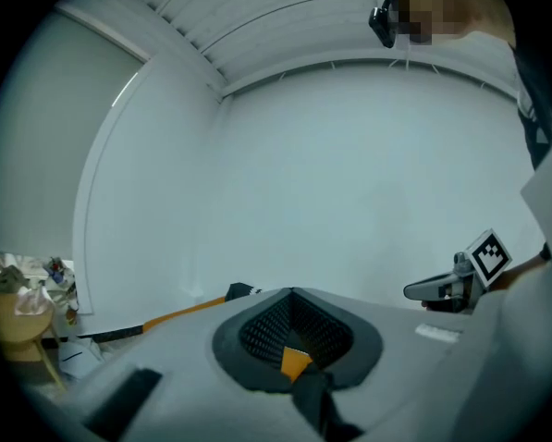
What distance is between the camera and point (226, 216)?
3.766 feet

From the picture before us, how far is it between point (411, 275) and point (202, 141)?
2.075 meters

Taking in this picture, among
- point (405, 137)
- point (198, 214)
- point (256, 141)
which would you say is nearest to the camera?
point (405, 137)

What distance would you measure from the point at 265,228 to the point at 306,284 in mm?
448

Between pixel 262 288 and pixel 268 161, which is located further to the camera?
pixel 268 161

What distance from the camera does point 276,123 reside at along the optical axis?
1.071 m

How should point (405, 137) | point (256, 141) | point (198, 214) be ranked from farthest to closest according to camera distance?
point (198, 214) → point (256, 141) → point (405, 137)

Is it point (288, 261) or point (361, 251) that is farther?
point (288, 261)

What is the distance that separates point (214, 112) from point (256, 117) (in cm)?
66.8

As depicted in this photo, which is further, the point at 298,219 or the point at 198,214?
the point at 198,214

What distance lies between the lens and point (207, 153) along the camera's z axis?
1.356 m

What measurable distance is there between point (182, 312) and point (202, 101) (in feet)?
6.544

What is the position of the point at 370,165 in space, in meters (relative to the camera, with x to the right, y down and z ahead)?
(0.563, -0.341, 0.704)

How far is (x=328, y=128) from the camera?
857 mm

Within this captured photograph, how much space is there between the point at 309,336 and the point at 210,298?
1347mm

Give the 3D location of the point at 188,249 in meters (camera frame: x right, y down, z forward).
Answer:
(-0.875, 0.278, 1.269)

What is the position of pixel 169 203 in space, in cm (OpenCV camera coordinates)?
(-95.4, -15.2, 109.9)

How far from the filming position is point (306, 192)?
34.14 inches

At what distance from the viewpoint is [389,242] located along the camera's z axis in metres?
0.608

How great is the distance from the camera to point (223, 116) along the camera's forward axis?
55.03 inches

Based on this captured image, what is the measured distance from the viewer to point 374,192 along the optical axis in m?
0.677

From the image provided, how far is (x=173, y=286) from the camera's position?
110.2cm

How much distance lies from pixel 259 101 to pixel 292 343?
6.863ft
